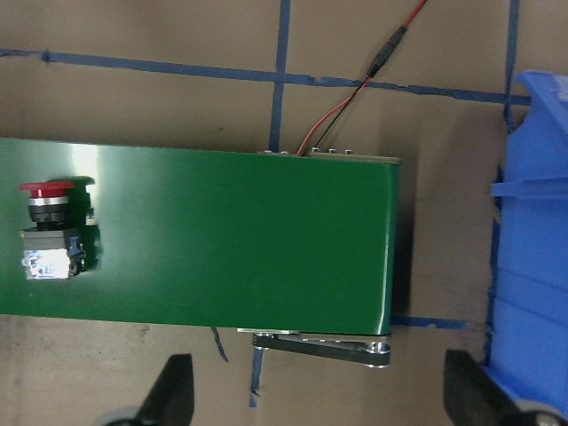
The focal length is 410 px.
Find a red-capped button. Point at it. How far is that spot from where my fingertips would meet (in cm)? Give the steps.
Where the fingertips would meet: pixel (316, 361), depth: about 16.0 cm
Red-capped button: pixel (42, 190), depth: about 33.2 cm
Forward = object depth - fingertip depth = 33.2 - 16.0 = 17.2 cm
Right of the fingertips: about -20.8 cm
Down from the fingertips: about -7.6 cm
Distance = sqrt(forward^2 + right^2 + down^2) = sqrt(17.2^2 + (-20.8)^2 + (-7.6)^2) = 28.0 cm
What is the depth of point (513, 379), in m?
0.38
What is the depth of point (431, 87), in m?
0.42
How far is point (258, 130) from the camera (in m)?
0.42
